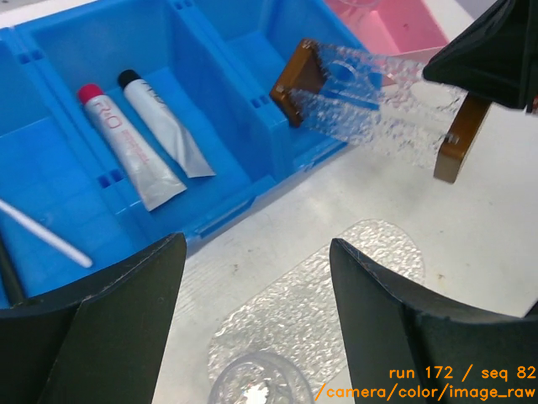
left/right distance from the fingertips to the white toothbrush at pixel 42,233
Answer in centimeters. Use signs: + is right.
-21.7

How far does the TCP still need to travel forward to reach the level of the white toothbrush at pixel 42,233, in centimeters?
9.7

